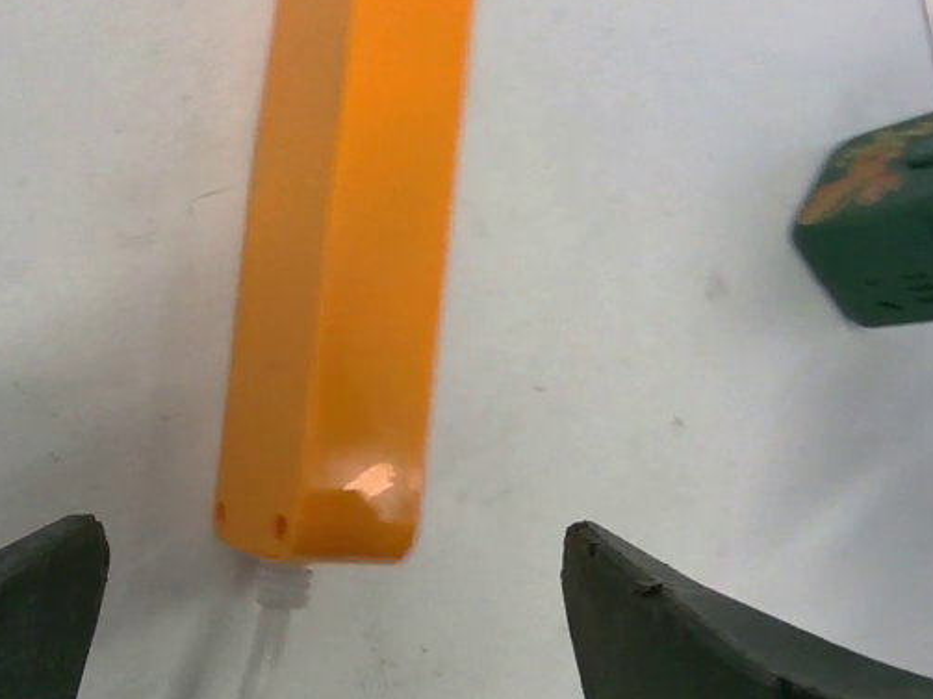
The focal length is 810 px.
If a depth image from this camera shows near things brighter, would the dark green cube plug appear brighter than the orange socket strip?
no
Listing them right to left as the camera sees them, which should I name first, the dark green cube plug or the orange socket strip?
the dark green cube plug
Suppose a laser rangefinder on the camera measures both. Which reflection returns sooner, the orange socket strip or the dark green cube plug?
the orange socket strip
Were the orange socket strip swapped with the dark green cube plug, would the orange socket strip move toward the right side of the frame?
yes
